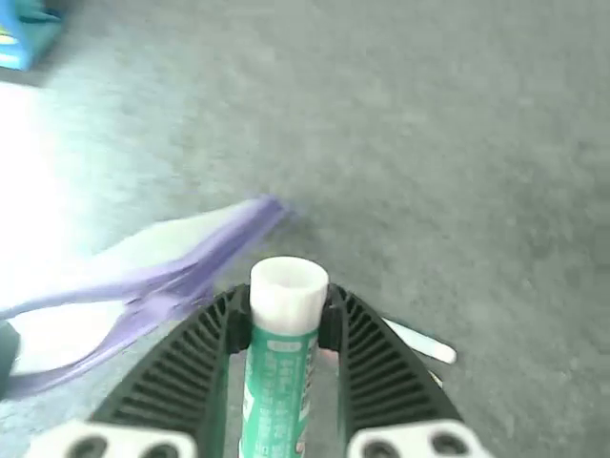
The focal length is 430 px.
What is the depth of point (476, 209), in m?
0.336
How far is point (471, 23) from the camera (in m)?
0.375
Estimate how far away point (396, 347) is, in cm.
10.3
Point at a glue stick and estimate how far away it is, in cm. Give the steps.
Position in the image: (268, 390)
Endpoints: (247, 356), (314, 360)
Size in the image = √((314 − 247)² + (360 − 356)²) = 67 px
True size ≈ 1.9 cm
Depth = focal length × true size / size in the image = 430 × 1.9 / 67 = 12.2 cm
